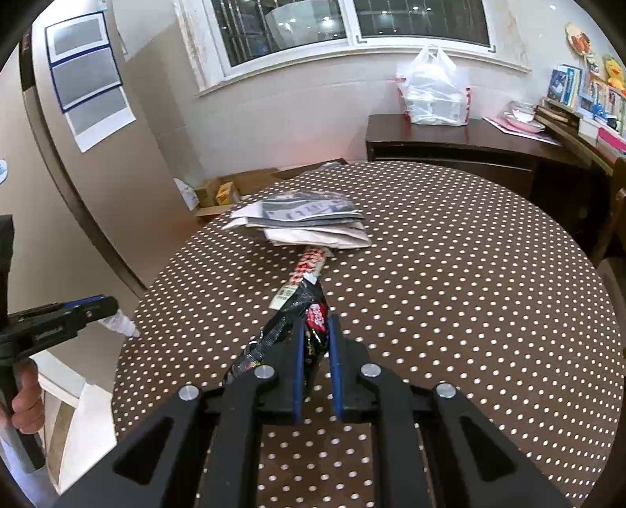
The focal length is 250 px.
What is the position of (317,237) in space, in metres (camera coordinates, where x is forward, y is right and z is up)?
(0.221, 0.004, 0.015)

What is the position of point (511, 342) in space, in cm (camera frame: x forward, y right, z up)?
(13.3, 15.3, -6.6)

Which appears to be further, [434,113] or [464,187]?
[434,113]

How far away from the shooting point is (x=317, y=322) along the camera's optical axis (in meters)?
0.117

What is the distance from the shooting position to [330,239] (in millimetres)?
225

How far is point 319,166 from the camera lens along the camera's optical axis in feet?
3.221

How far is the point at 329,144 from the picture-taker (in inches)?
42.09

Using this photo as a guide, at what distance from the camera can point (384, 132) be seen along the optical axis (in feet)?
2.253

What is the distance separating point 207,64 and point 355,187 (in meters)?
1.178

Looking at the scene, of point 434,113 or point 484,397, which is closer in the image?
point 484,397

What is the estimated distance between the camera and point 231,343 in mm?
189

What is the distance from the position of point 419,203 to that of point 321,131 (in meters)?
0.911

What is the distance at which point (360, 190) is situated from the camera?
0.325 meters

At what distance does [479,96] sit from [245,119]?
3.617ft

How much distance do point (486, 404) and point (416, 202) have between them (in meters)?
0.238

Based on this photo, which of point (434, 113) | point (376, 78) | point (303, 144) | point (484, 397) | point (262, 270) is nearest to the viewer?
point (484, 397)

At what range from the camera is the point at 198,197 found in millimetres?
1218
